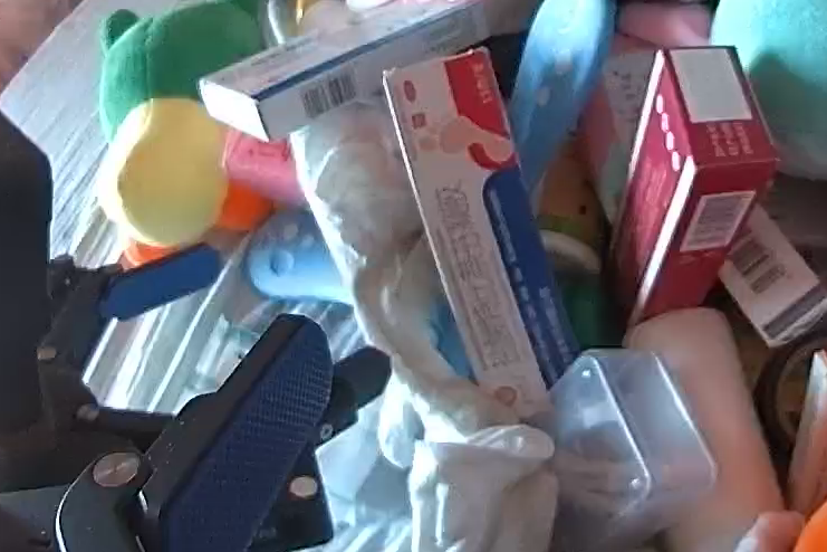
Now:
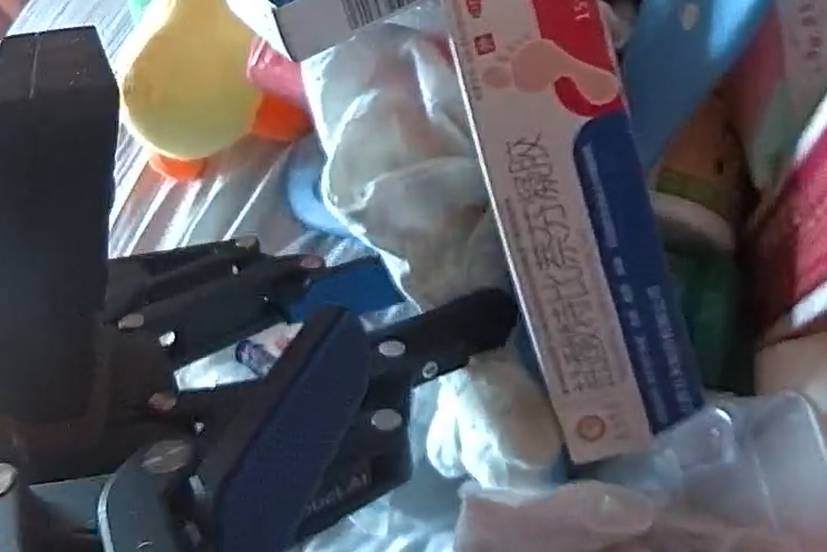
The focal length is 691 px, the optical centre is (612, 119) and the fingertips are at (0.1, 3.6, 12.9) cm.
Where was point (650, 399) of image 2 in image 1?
[545, 370]
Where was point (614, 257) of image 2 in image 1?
[515, 268]
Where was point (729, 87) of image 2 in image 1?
[580, 150]
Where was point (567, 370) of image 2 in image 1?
[486, 352]
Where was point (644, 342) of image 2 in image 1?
[539, 329]
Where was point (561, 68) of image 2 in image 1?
[473, 136]
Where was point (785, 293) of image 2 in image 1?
[633, 285]
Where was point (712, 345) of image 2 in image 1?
[590, 333]
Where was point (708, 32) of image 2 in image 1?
[557, 107]
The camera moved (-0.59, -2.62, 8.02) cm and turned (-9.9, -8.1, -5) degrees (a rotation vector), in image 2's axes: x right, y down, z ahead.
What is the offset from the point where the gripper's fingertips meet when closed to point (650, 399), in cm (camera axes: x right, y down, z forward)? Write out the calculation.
In image 1: (545, 370)
Lens distortion: significant, but it mostly cancels in the depth
With the camera's turn undone = (545, 370) rotated by (9.9, 8.1, 5) degrees = (628, 238)
Shift in y = 238 - 399 = -161 px
Pixels from centre = 238 - 119 = 119 px
Depth = (focal length × move down - pixels from centre × move ahead) / shift = (691 × (-2.62) - 119 × 8.02) / (-161) = (-1810.42 - 954.38) / (-161) = -2764.8 / (-161) = 17.2 cm
Right of the camera ≈ 1.0 cm
Down from the camera ≈ 7.4 cm
From the fingertips = (right, down, depth) - fingertips = (1.0, 7.4, 17.2) - (0.1, 3.6, 12.9) = (0.9, 3.8, 4.3) cm
Would the fingertips close on that exact spot? no
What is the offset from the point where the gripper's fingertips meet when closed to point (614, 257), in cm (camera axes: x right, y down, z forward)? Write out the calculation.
In image 1: (515, 268)
Lens distortion: small
With the camera's turn undone = (515, 268) rotated by (9.9, 8.1, 5) degrees = (607, 141)
Shift in y = 141 - 257 = -116 px
Pixels from centre = 141 - 119 = 22 px
Depth = (focal length × move down - pixels from centre × move ahead) / shift = (691 × (-2.62) - 22 × 8.02) / (-116) = (-1810.42 - 176.44) / (-116) = -1986.86 / (-116) = 17.1 cm
Right of the camera = (x - centre x) × depth / focal length = (614 - 612) × 17.1 / 691 = 0.0 cm
Down from the camera = (y - centre y) × depth / focal length = (257 - 119) × 17.1 / 691 = 3.4 cm
From the fingertips = (right, down, depth) - fingertips = (0.0, 3.4, 17.1) - (0.1, 3.6, 12.9) = (-0.1, -0.2, 4.2) cm
Would the fingertips close on that exact spot? no
